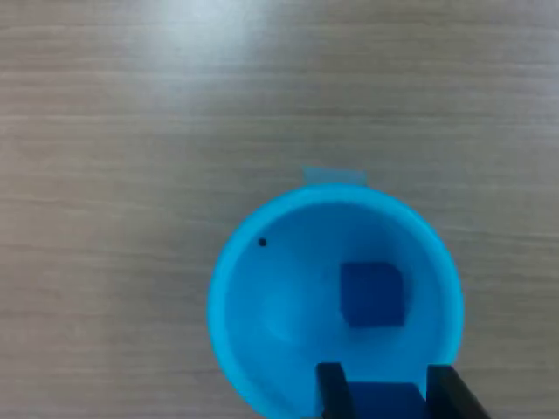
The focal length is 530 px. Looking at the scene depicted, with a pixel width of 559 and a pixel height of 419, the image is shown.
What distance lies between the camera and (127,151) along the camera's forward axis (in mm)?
274

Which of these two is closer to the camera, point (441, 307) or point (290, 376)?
point (441, 307)

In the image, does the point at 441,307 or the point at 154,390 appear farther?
the point at 154,390

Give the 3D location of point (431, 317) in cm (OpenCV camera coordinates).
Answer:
(6.3, 4.4, 22.4)

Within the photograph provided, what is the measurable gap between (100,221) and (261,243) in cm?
8.5

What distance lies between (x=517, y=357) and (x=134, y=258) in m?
0.21

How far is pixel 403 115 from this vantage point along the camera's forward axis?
272mm

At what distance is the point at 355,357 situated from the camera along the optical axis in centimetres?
26.2

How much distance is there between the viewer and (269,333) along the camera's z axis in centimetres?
27.5

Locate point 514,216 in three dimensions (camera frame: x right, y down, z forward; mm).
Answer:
(122, 3, 278)

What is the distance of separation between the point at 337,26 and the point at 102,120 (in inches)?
5.01

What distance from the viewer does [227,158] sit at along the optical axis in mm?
275

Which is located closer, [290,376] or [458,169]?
[290,376]

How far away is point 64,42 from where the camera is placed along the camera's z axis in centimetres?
26.8

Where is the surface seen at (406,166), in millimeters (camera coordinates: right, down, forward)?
(66, -23, 275)

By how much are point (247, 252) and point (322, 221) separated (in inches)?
1.69

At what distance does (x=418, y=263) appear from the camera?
0.23 metres

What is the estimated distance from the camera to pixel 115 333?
286 mm

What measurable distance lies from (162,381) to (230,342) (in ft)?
0.31

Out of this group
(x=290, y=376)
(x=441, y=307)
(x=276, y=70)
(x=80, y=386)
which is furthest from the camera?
(x=80, y=386)

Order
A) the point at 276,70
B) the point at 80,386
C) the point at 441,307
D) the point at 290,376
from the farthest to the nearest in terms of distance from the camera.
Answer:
the point at 80,386, the point at 276,70, the point at 290,376, the point at 441,307

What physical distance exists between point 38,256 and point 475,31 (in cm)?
25.0

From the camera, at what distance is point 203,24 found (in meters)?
0.27
